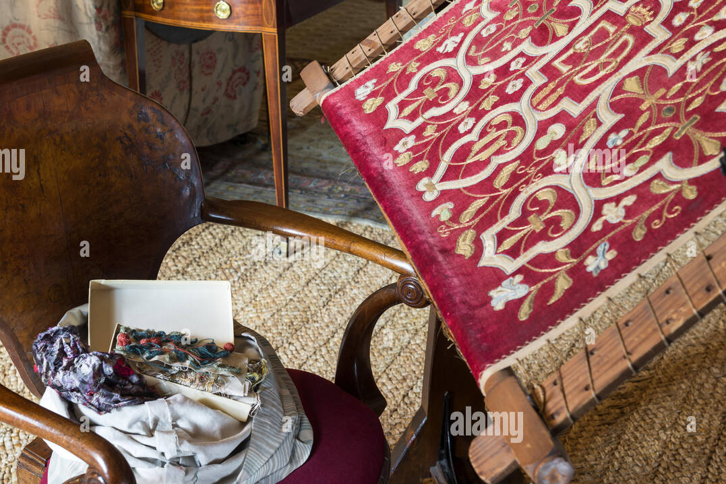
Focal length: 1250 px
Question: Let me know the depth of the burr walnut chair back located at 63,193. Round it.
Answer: 1.7 m.

